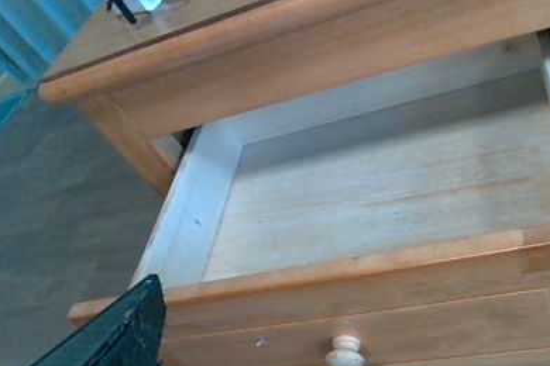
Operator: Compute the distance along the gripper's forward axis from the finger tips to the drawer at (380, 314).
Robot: around 178 mm
